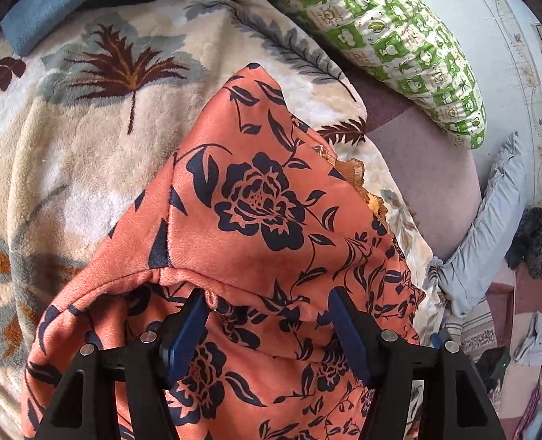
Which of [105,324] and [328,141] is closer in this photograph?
[105,324]

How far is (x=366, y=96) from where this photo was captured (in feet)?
1.158

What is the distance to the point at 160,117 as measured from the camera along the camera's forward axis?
0.138 meters

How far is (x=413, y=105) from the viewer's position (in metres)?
0.321

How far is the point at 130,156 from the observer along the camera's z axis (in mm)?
124

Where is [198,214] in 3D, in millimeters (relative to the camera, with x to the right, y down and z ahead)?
(-36, -3, 110)

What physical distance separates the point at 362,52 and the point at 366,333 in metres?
0.308

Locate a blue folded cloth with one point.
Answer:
(42, 10)

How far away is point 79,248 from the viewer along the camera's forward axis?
0.100 m

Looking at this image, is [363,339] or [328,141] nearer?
[363,339]

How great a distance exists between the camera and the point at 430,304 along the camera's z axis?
18.80 inches

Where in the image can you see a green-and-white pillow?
(395,40)

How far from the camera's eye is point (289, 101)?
0.237 meters

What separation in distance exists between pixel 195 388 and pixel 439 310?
69.7 cm

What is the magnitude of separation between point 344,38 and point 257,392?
38.3 centimetres

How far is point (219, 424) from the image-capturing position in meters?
0.113

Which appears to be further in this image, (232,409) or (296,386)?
(296,386)

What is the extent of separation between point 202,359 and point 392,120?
458mm

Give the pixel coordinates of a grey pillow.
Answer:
(488, 237)

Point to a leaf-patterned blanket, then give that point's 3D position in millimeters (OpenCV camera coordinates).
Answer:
(79, 156), at (-119, -42, 103)

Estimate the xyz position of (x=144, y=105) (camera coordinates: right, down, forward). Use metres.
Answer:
(-0.089, -0.083, 0.132)

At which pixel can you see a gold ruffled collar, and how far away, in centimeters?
(356, 172), 24.2 centimeters
